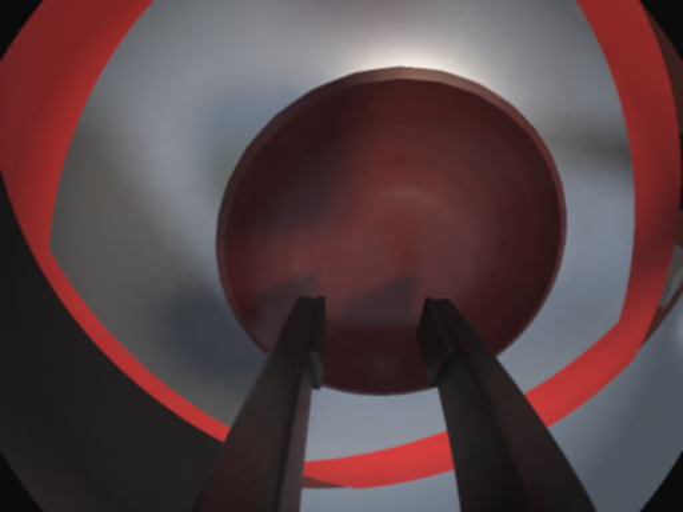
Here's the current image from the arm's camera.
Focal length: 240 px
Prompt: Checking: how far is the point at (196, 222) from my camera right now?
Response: 8.7 centimetres

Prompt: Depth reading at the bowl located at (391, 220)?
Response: 8.1 centimetres

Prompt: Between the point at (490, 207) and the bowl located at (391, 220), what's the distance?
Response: 3.6 centimetres

